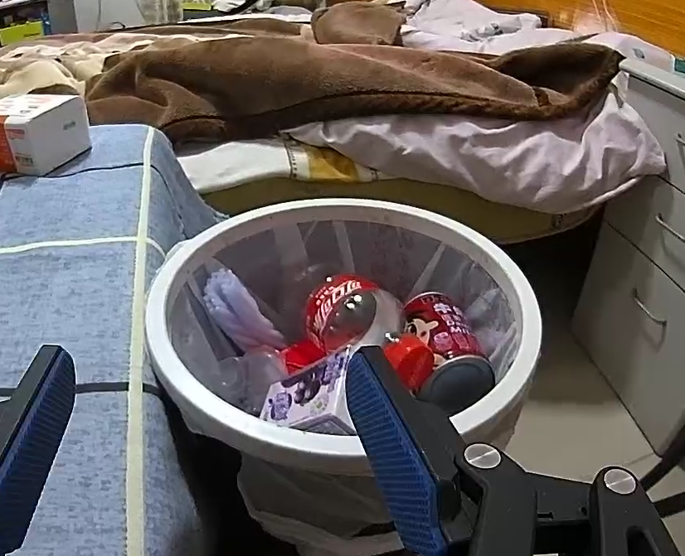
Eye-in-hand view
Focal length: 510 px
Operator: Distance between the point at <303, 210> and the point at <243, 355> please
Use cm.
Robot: 12.0 cm
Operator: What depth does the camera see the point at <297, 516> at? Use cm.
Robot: 25.1 cm
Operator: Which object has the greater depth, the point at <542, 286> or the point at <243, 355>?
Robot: the point at <542, 286>
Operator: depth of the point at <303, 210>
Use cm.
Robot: 39.8 cm
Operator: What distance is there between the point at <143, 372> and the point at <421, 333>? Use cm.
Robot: 17.9 cm
